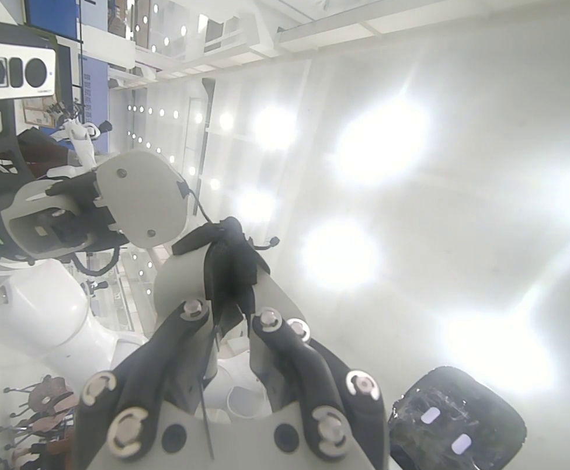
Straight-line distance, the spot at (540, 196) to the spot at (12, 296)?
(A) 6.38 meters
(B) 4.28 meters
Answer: B
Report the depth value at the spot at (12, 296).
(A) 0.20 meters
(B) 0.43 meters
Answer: A
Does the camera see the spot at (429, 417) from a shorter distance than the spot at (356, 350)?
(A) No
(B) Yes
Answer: B
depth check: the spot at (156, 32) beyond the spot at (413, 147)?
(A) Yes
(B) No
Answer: A
